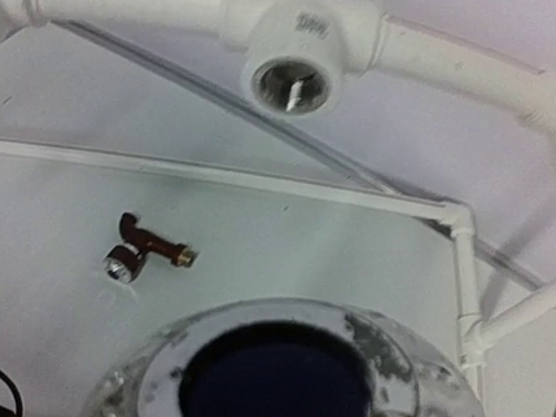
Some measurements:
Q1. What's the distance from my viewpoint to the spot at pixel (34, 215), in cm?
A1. Approximately 53.1 centimetres.

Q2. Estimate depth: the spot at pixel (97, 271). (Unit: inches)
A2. Around 19.9 inches.

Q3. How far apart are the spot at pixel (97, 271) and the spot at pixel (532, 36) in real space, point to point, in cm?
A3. Just about 56.1 centimetres.

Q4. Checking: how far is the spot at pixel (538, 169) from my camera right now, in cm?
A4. 50.2 centimetres.

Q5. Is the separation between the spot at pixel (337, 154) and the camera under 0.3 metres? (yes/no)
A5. no

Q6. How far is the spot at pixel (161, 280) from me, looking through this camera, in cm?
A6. Estimated at 51.4 centimetres.

